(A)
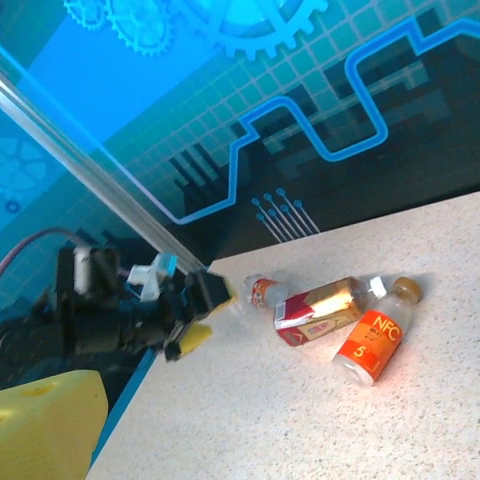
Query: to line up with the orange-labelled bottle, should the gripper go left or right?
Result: Right.
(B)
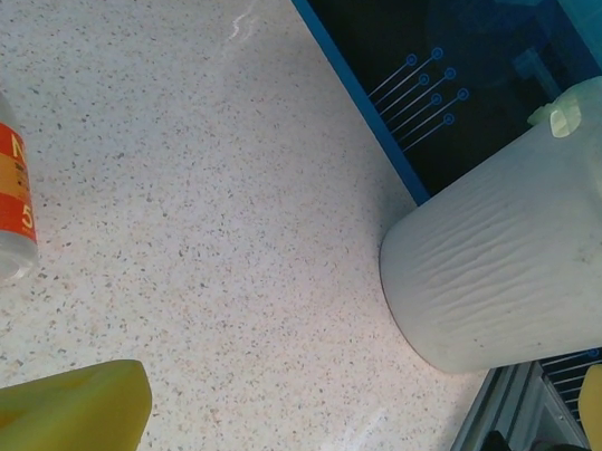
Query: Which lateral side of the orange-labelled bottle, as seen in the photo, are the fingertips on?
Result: Right.
